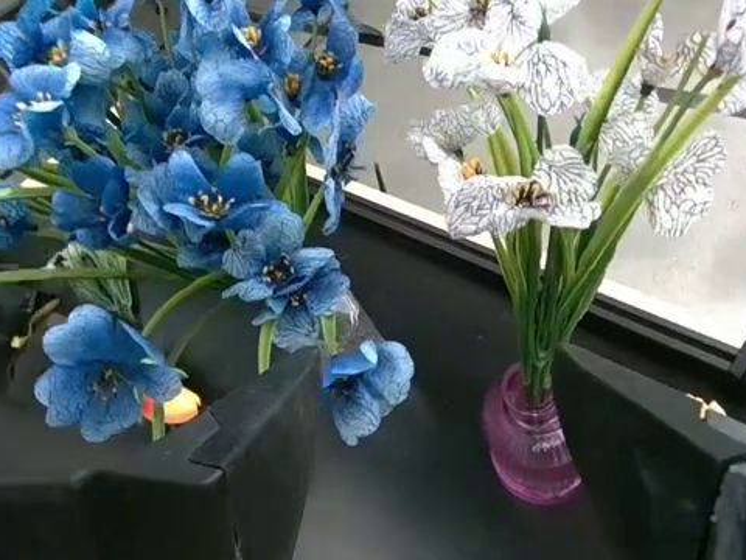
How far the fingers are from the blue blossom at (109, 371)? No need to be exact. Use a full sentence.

Measured at the fingertips, my distance to the blue blossom at (109, 371) is 9 cm.

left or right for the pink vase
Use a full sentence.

With respect to the fingers, the pink vase is located on the right.

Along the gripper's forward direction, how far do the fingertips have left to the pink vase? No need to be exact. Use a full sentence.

The gripper's remaining advance to be level with the pink vase is 12 cm.

